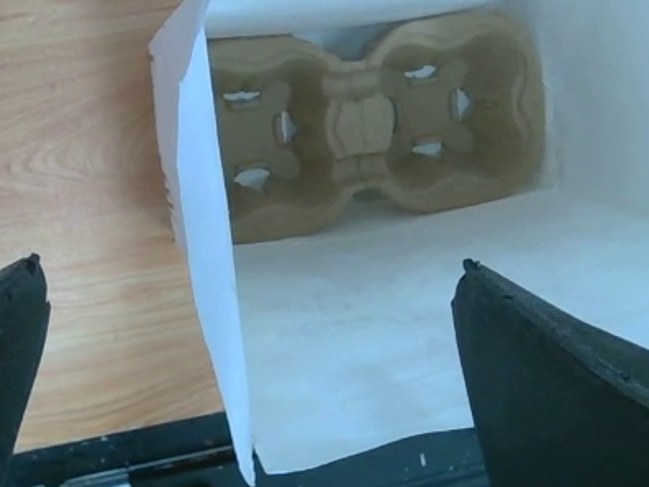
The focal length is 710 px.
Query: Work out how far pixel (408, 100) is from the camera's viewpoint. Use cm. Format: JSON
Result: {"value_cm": 41.6}
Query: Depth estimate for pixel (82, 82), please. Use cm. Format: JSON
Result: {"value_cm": 38.1}
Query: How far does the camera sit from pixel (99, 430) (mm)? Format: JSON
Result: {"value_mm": 426}
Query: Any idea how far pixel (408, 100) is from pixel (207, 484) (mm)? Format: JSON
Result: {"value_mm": 267}
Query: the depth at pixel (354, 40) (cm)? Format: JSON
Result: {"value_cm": 40.5}
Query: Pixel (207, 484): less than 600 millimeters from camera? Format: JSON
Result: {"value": true}
